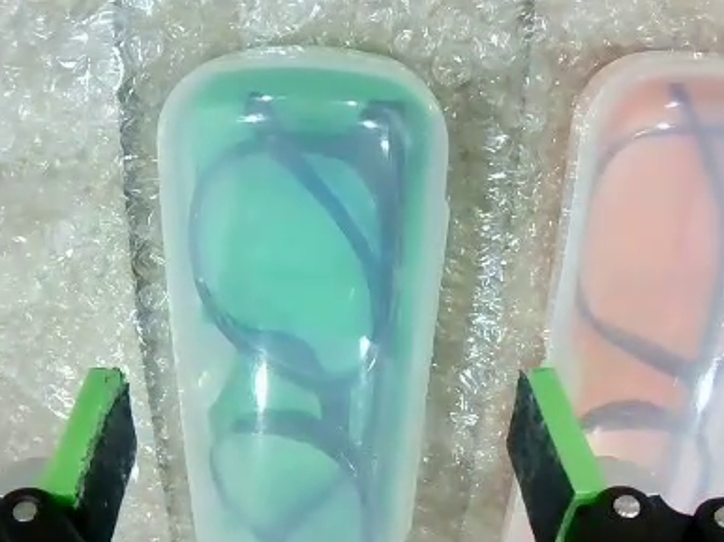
[INFO] camera-nearest of pixel 422,396 and the green case @ 299,321: the green case @ 299,321
[INFO] camera-nearest of pixel 505,319 and the mint case @ 299,227: the mint case @ 299,227
[INFO] camera-nearest of pixel 295,197 and pixel 342,441: pixel 295,197
[INFO] sensor-to-pixel 351,265 distance: 148mm
[INFO] distance between pixel 422,396 and the mint case @ 299,227: 62mm
[INFO] pixel 430,175 z distance from camera: 148mm
[INFO] depth to pixel 304,349: 156mm
[INFO] 3D distance between pixel 430,175 and the green case @ 299,321: 44mm
